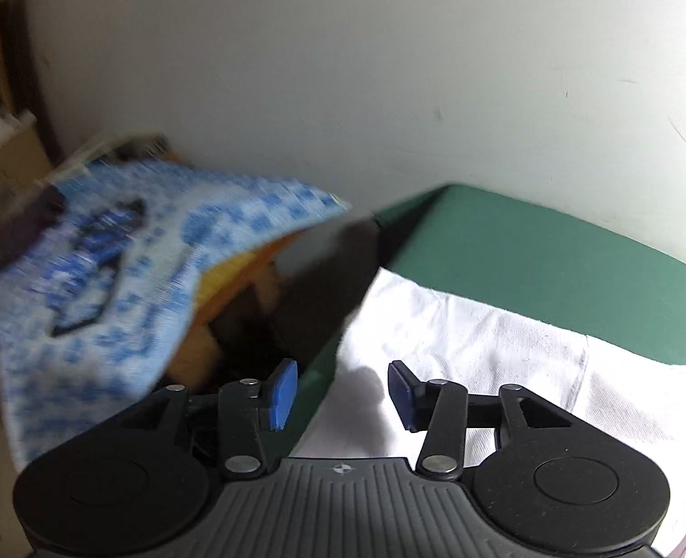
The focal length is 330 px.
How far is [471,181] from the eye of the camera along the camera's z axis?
380 millimetres

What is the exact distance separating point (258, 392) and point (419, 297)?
0.581 ft

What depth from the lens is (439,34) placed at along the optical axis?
28.2cm

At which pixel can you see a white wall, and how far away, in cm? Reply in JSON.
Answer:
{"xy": [340, 81], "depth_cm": 38.3}

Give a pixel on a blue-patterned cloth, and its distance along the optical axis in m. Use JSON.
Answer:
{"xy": [115, 284], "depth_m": 0.315}

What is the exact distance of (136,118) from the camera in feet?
2.115

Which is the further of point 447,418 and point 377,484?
point 447,418

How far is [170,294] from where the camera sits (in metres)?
0.295

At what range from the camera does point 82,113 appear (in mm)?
774

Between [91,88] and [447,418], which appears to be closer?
[447,418]

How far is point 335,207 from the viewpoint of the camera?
386 millimetres

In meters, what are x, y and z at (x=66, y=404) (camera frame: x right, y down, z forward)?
(-0.251, 0.112, 0.211)

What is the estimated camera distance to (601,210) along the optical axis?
0.300 m

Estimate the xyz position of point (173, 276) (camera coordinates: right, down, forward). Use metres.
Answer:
(-0.173, -0.003, 0.313)

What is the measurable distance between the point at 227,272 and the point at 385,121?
26.5 centimetres

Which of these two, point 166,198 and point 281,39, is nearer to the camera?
point 281,39

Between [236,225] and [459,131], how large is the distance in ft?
0.901

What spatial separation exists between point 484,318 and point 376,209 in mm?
306

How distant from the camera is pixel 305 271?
0.663 meters
